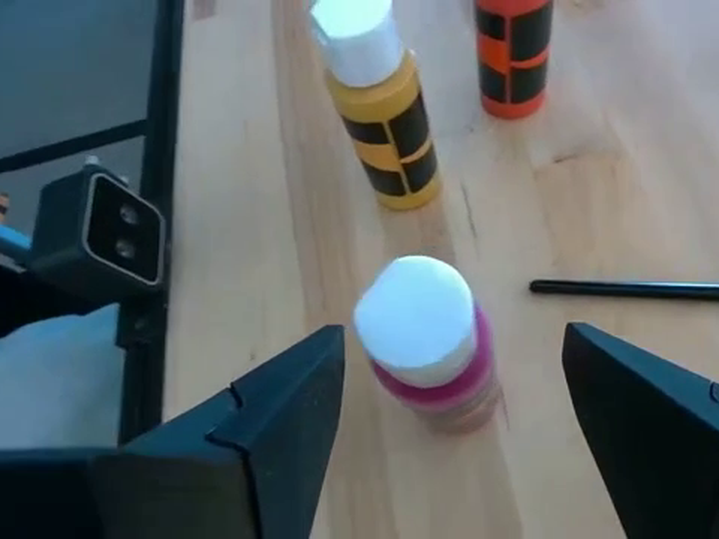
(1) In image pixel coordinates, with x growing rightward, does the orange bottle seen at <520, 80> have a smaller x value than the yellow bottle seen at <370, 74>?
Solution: no
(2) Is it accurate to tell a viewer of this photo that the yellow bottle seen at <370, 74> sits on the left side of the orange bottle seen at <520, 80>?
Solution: yes
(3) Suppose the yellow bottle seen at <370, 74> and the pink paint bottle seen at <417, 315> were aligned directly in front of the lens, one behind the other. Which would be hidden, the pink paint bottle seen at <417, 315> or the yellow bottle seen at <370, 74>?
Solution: the yellow bottle
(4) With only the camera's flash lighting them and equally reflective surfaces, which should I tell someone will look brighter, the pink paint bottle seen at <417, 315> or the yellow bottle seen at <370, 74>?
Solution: the pink paint bottle
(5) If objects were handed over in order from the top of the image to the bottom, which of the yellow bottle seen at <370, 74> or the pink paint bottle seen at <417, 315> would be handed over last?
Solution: the pink paint bottle
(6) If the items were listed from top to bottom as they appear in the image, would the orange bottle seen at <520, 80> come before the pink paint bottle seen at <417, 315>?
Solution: yes
